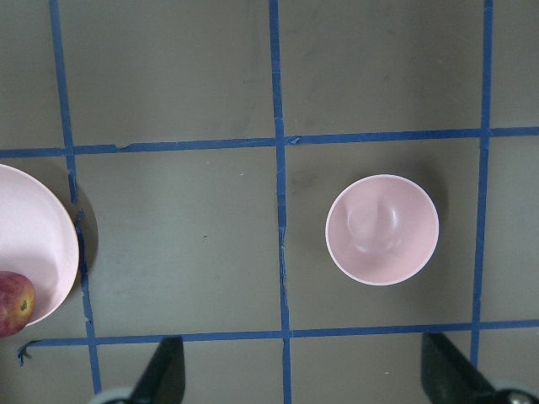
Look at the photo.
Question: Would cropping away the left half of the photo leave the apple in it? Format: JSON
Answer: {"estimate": "no"}

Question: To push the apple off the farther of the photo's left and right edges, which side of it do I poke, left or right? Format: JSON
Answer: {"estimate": "left"}

